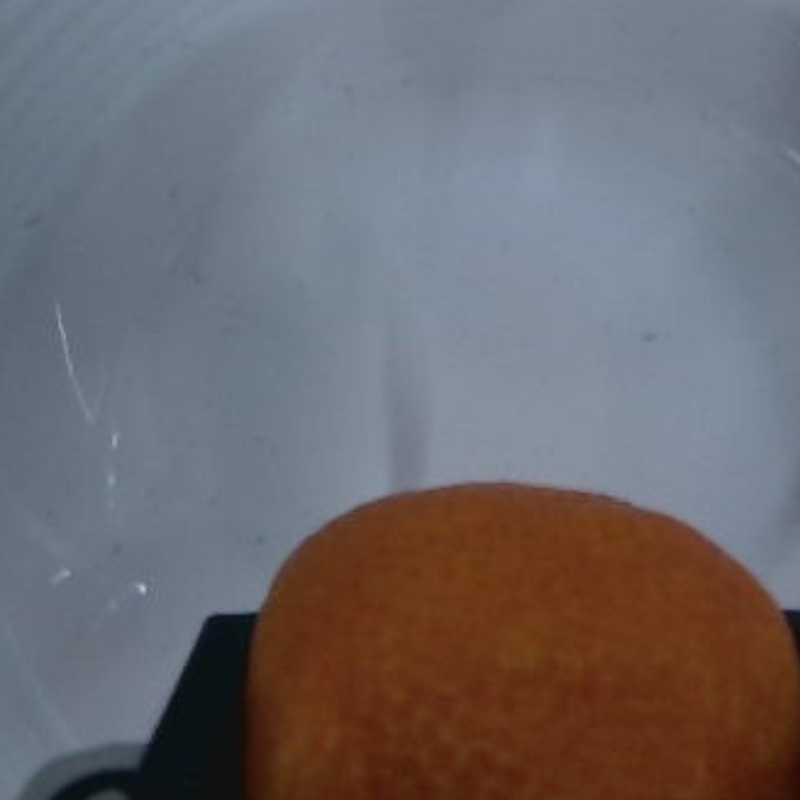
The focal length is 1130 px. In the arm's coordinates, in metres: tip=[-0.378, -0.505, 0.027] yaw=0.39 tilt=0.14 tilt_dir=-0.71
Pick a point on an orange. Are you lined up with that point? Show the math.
Orange: pixel (491, 659)
Spot straight below the gripper: (488, 565)
Offset right in the image ≈ -0.006 m
Offset up in the image ≈ 0.020 m (as if seen from straight overhead; perspective puts the point's pixel below the landing spot)
Image right, in the arm's axes = (cos(yaw), sin(yaw)) = (cos(0.39), sin(0.39)) = (0.925, 0.380)
Image up, in the arm's axes = (-sin(yaw), cos(yaw)) = (-0.380, 0.925)
Move = offset right × image right + offset up × image up = -0.006 × (0.925, 0.380) + 0.020 × (-0.380, 0.925) = (-0.013, 0.016) m
New position = tip + move = (-0.378, -0.505) + (-0.013, 0.016) = (-0.391, -0.489) m
Length of the move = √((-0.013)² + 0.016²) = 0.021 m
Lined up (within 0.02 m)? 0.021 ≥ 0.02, so no
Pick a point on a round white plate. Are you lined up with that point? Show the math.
Round white plate: pixel (559, 91)
Spot straight below the gripper: (488, 565)
Offset right in the image ≈ 0.009 m
Offset up in the image ≈ 0.080 m
Image right, in the arm's axes = (cos(yaw), sin(yaw)) = (cos(0.39), sin(0.39)) = (0.925, 0.380)
Image up, in the arm's axes = (-sin(yaw), cos(yaw)) = (-0.380, 0.925)
Move = offset right × image right + offset up × image up = 0.009 × (0.925, 0.380) + 0.080 × (-0.380, 0.925) = (-0.022, 0.077) m
New position = tip + move = (-0.378, -0.505) + (-0.022, 0.077) = (-0.400, -0.428) m
Length of the move = √((-0.022)² + 0.077²) = 0.080 m
Lined up (within 0.02 m)? 0.080 ≥ 0.02, so no
